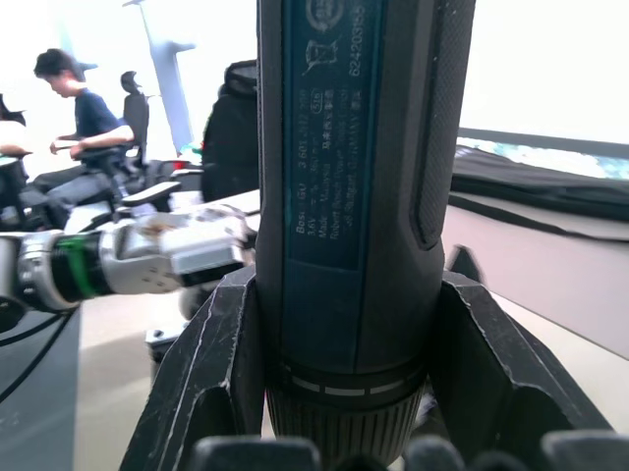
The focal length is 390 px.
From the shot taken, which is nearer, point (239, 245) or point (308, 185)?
point (308, 185)

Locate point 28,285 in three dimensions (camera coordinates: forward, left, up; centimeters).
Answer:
(28.1, 21.2, -4.3)

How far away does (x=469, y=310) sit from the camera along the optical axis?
2.71 inches

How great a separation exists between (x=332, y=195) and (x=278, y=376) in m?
0.040

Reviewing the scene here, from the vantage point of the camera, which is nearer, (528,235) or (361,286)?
(361,286)

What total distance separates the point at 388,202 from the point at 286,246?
0.019 metres

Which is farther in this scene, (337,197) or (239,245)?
(239,245)

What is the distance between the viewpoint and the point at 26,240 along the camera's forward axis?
29.4 cm

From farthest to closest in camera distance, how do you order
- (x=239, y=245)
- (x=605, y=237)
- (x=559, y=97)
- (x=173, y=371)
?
(x=559, y=97)
(x=605, y=237)
(x=239, y=245)
(x=173, y=371)

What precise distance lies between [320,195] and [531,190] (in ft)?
2.018

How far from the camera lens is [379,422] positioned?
0.253 ft

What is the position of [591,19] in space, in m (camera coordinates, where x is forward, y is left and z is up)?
(0.777, -0.548, 0.416)

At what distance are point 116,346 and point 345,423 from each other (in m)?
0.362

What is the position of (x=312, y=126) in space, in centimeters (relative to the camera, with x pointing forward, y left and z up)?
(6.1, 0.1, 1.6)

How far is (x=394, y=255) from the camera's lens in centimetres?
6.4

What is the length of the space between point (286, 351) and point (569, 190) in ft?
2.004

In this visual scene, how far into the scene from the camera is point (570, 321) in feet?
1.112

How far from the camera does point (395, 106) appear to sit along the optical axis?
5.8cm

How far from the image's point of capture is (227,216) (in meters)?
0.305

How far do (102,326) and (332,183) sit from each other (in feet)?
1.363

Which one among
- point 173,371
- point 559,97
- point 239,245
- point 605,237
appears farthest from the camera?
point 559,97

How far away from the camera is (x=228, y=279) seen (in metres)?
0.083

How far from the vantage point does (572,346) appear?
1.016ft
